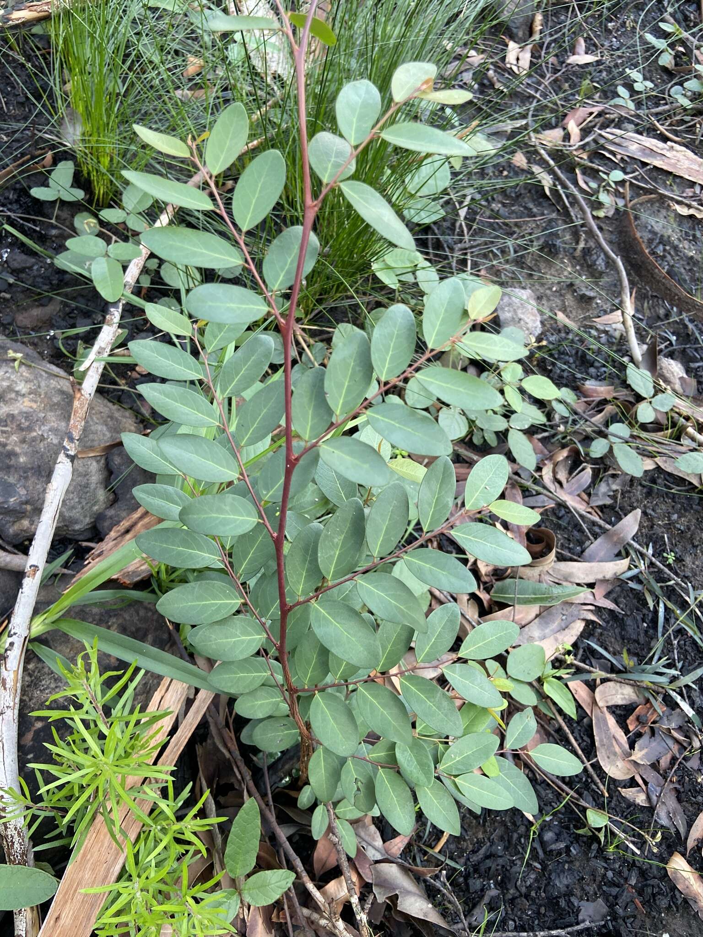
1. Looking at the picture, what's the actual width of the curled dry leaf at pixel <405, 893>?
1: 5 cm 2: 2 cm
2
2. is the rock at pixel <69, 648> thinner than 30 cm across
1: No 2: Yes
2
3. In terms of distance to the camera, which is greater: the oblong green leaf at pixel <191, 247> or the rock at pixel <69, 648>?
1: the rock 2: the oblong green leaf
1
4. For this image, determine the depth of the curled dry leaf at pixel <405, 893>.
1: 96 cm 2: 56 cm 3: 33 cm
2
